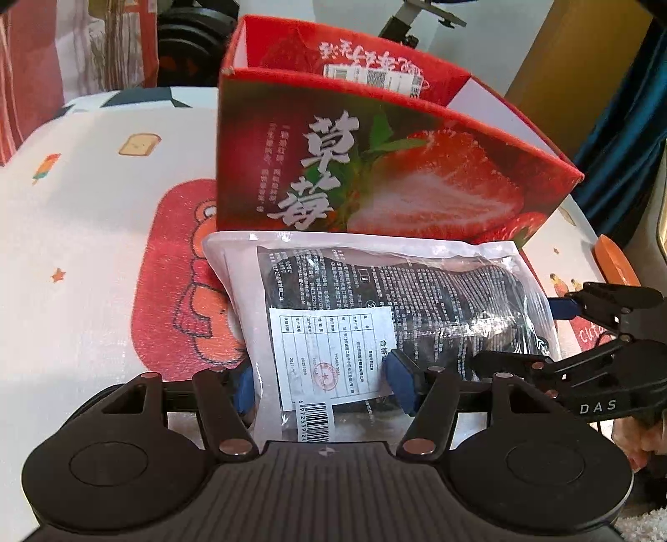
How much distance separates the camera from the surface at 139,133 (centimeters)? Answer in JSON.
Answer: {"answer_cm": 27.5}
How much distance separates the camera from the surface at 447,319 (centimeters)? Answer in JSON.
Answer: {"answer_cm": 18.1}
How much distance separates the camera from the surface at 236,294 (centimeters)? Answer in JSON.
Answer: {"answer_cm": 15.4}
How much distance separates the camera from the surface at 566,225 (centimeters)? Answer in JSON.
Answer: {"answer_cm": 41.9}
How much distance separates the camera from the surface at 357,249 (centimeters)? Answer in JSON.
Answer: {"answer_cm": 18.6}
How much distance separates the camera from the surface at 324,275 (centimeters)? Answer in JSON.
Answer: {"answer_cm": 16.9}
